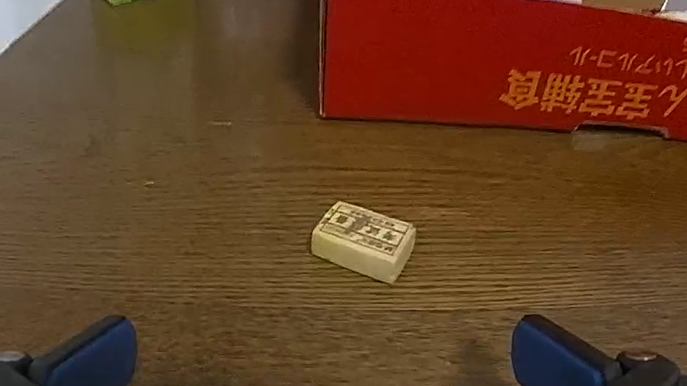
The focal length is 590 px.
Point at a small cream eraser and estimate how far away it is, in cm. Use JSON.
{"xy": [365, 241], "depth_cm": 19.5}
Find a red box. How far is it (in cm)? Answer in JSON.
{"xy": [417, 53], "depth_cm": 25.8}
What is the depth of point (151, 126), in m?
0.273
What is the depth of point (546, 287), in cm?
19.5
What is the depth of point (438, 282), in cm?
19.6
